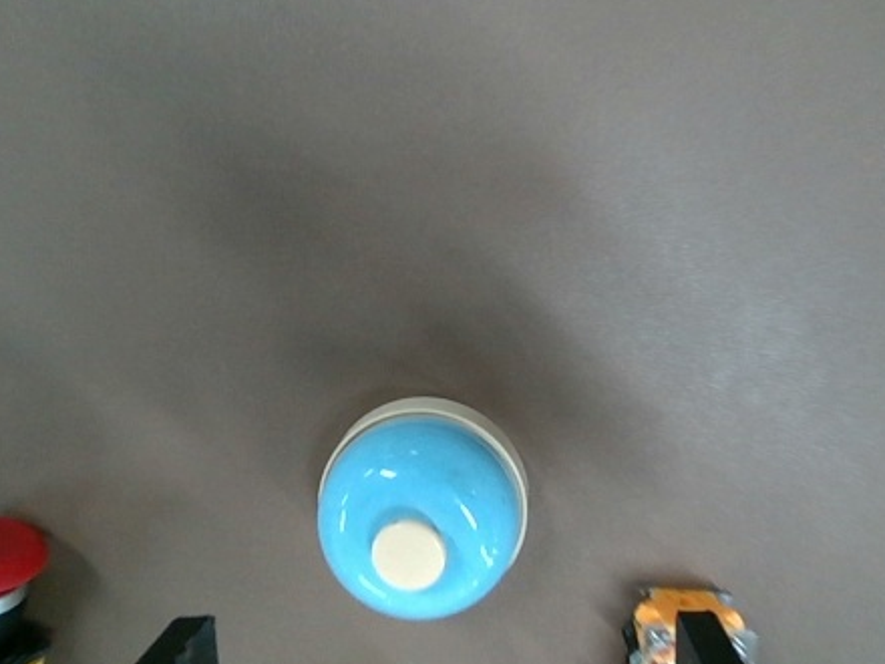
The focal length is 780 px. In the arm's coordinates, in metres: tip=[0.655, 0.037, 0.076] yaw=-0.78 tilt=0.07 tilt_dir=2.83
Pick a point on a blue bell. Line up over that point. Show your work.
Blue bell: pixel (423, 506)
Where the gripper would land: (465, 543)
Gap right in the picture: about -0.011 m
Gap up in the picture: about 0.010 m
Picture right, in the arm's axes = (cos(yaw), sin(yaw)) = (cos(-0.78), sin(-0.78)) = (0.711, -0.703)
Picture up, in the arm's axes = (-sin(yaw), cos(yaw)) = (0.703, 0.711)
Move = gap right * picture right + gap up * picture up = -0.011 * (0.711, -0.703) + 0.010 * (0.703, 0.711) = (-0.001, 0.015) m
Goal = tip + move = (0.655, 0.037) + (-0.001, 0.015) = (0.654, 0.052) m
Length of the move = sqrt((-0.001)^2 + 0.015^2) = 0.015 m
Lined up already (within 0.02 m)? 0.015 < 0.02, so yes
